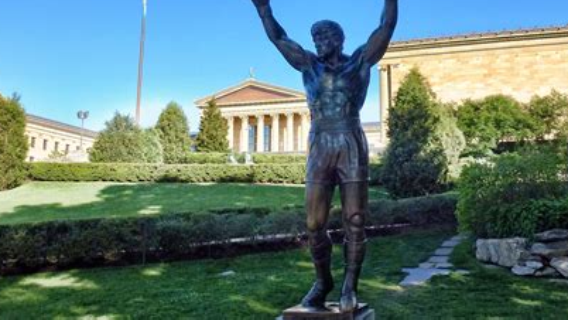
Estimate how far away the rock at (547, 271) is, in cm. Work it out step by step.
Endpoints: (534, 273), (560, 274)
Real span ≈ 38.4 cm
Span in the image = √((560 - 534)² + (274 - 273)²) = 26 px
Focal length ≈ 490 px
Distance from the camera = focal length × real span / span in the image = 490 × 38.4 / 26 = 723.7 cm
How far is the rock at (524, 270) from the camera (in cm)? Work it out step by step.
Endpoints: (511, 269), (535, 271)
Real span ≈ 37.6 cm
Span in the image = √((535 - 511)² + (271 - 269)²) = 24 px
Distance from the camera = focal length × real span / span in the image = 490 × 37.6 / 24 = 767.7 cm
